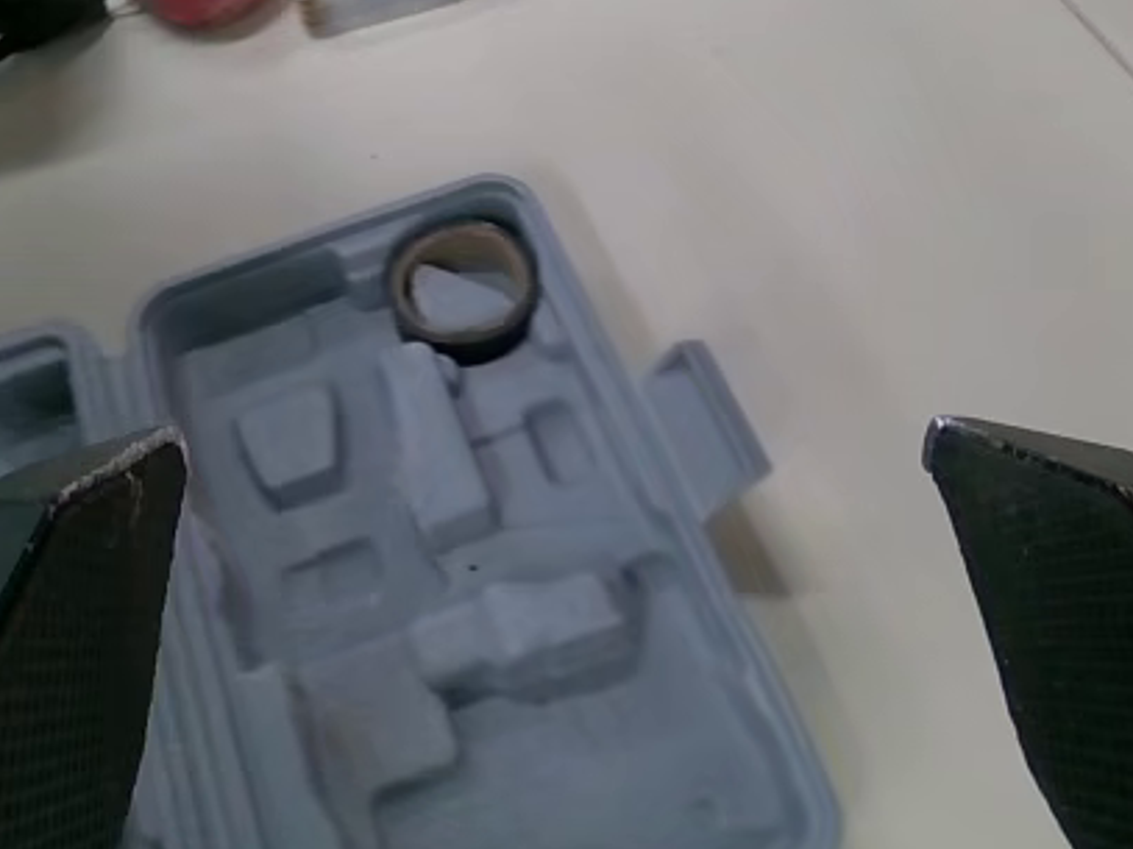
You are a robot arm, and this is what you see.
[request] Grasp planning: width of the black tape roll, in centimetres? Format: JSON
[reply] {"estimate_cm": 4.2}
